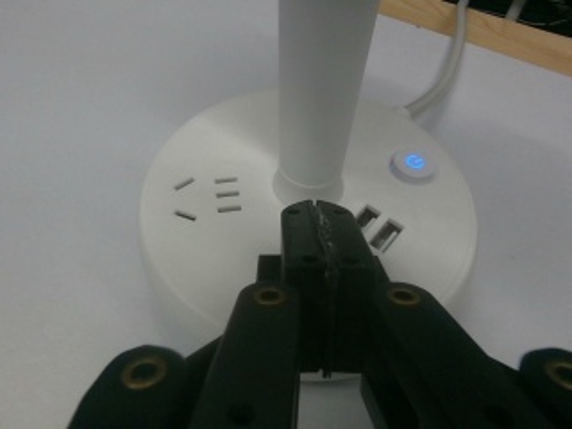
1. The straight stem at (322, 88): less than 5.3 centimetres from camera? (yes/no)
No
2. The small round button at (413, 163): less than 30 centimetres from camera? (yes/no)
Yes
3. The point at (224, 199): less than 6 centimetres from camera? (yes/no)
No
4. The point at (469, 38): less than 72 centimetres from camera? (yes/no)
Yes
